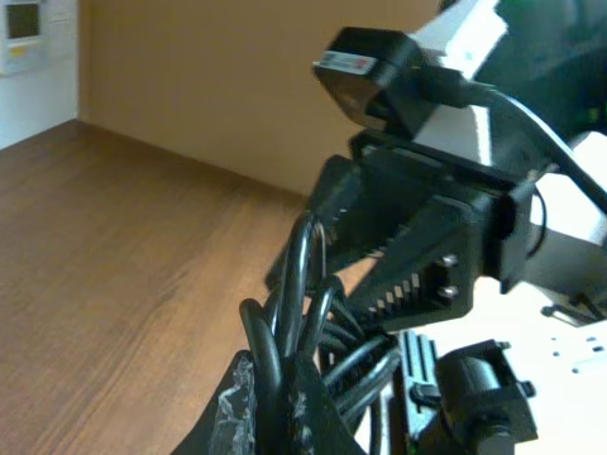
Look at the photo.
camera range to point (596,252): 236cm
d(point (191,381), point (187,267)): 20cm
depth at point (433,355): 58cm
